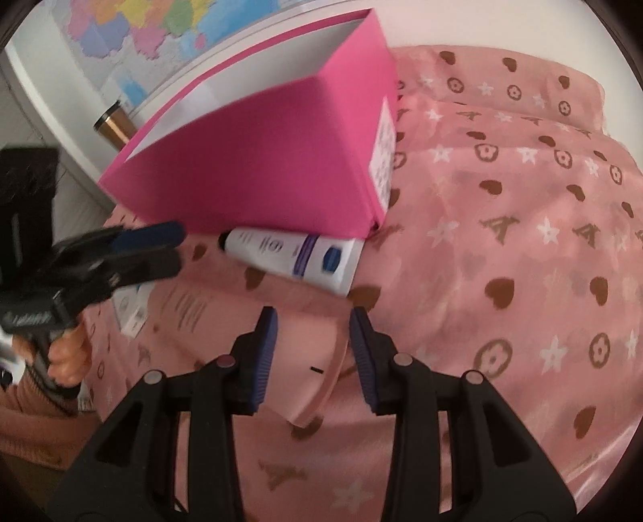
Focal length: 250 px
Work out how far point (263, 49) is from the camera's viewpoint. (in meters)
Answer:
0.244
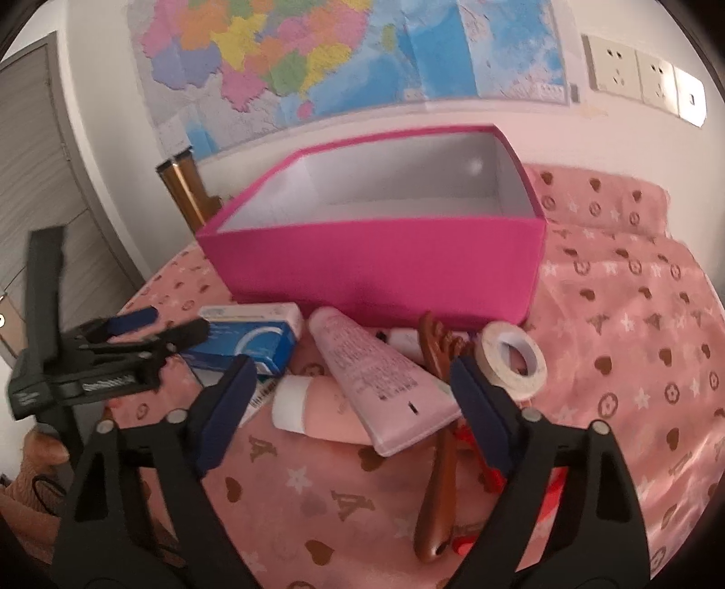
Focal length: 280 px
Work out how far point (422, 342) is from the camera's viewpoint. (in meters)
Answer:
0.149
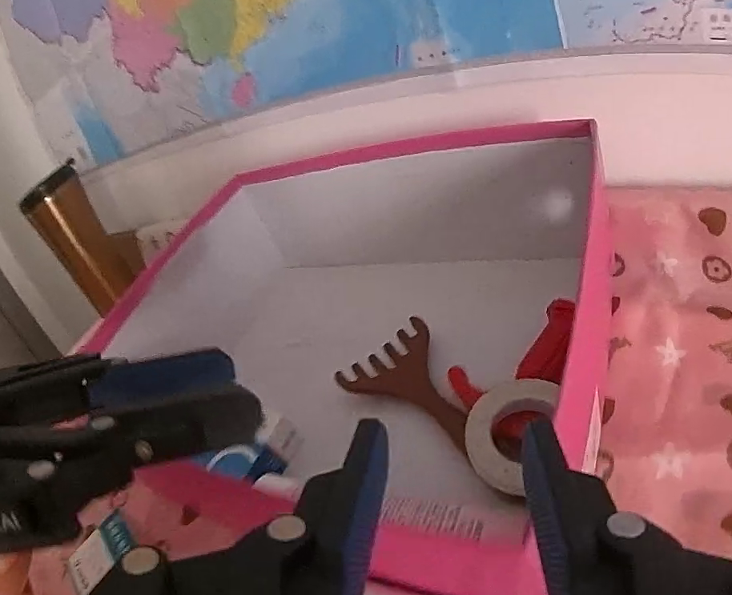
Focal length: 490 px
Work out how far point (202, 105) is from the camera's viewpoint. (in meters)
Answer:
0.443
